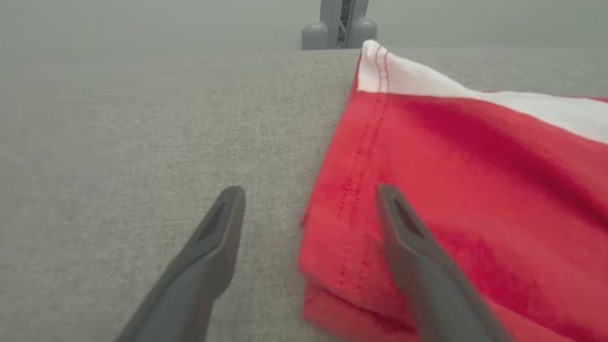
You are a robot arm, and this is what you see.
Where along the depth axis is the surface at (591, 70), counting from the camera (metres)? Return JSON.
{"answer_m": 0.219}
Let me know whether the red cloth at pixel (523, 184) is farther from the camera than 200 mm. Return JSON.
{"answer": false}
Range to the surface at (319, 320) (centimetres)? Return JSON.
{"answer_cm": 10.1}
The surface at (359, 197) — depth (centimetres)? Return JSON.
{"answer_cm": 12.0}
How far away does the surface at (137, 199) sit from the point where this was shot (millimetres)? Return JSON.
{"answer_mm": 131}
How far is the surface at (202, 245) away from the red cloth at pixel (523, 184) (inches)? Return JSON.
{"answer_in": 4.7}
